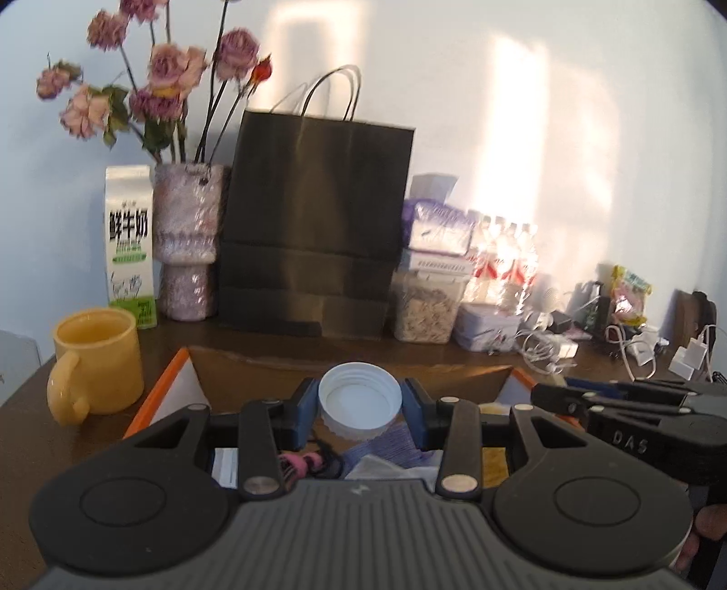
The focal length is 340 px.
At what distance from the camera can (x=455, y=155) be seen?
576 millimetres

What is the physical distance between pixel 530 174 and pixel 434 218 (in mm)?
318

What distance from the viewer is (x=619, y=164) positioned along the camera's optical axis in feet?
2.053

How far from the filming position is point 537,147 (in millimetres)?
589

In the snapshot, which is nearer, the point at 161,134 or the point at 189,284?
the point at 161,134

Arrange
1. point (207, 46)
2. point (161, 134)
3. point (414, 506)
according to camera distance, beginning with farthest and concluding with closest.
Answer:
point (207, 46)
point (161, 134)
point (414, 506)

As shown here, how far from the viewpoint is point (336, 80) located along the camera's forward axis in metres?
0.501

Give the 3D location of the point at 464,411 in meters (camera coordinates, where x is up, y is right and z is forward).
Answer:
(-0.033, 0.031, 0.095)

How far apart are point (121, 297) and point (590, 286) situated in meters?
0.967

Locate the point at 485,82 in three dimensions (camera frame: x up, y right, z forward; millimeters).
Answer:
(434, 245, 533)

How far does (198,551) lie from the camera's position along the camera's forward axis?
38mm

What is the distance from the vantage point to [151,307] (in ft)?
1.429

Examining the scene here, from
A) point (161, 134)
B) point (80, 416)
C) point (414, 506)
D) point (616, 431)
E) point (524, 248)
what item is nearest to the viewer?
point (414, 506)

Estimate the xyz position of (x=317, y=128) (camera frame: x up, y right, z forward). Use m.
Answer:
(0.252, -0.063, 0.443)

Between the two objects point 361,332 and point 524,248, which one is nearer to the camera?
point 361,332

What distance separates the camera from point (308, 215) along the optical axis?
473 millimetres

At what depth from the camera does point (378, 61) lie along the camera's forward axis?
19.65 inches

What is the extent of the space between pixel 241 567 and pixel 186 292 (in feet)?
1.679

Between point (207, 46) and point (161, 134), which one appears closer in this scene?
point (161, 134)

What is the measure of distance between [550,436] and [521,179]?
66.3 centimetres

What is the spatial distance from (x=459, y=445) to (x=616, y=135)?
3.072 ft

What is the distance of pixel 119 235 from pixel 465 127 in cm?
60.9

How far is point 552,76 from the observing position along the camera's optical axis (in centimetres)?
54.0
